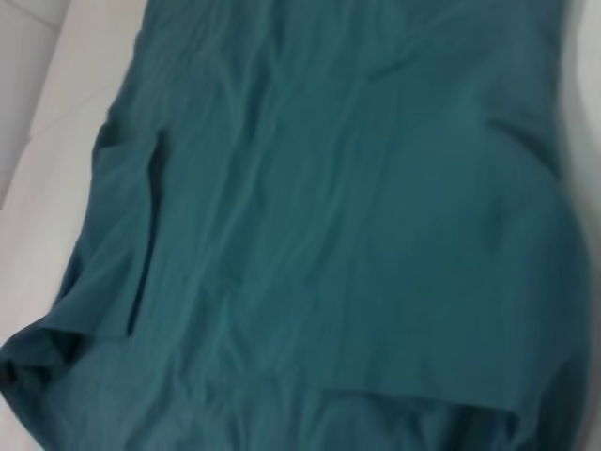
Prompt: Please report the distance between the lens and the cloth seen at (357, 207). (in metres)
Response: 0.306 m

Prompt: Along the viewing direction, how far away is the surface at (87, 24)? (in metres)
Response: 0.835 m

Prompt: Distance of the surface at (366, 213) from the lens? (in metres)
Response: 0.299 m

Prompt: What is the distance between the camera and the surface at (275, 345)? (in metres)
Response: 0.315 m

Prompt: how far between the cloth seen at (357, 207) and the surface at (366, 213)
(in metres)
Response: 0.009 m

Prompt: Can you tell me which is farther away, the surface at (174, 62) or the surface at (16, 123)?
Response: the surface at (16, 123)

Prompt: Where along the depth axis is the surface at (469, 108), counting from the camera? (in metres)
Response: 0.270 m

